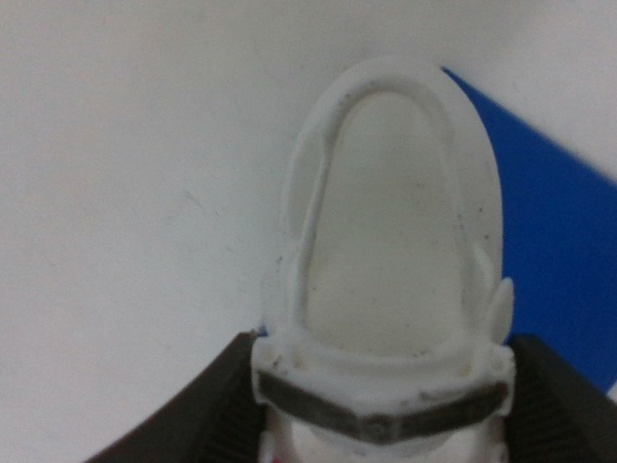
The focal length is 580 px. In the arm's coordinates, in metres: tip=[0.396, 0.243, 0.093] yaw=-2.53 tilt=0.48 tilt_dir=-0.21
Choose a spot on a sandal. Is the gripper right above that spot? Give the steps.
Sandal: pixel (379, 278)
Where the gripper would land: (381, 385)
Gap right in the picture ≈ -0.010 m
Gap up in the picture ≈ 0.019 m
Picture right, in the arm's axes = (cos(yaw), sin(yaw)) = (cos(-2.53), sin(-2.53)) = (-0.819, -0.574)
Picture up, in the arm's axes = (-sin(yaw), cos(yaw)) = (0.574, -0.819)
Move = gap right * picture right + gap up * picture up = -0.010 * (-0.819, -0.574) + 0.019 * (0.574, -0.819) = (0.019, -0.010) m
Goal = tip + move = (0.396, 0.243) + (0.019, -0.010) = (0.415, 0.233) m
Length of the move = sqrt(0.019^2 + (-0.010)^2) = 0.021 m
Lined up (within 0.02 m)? 0.021 >= 0.02, so no
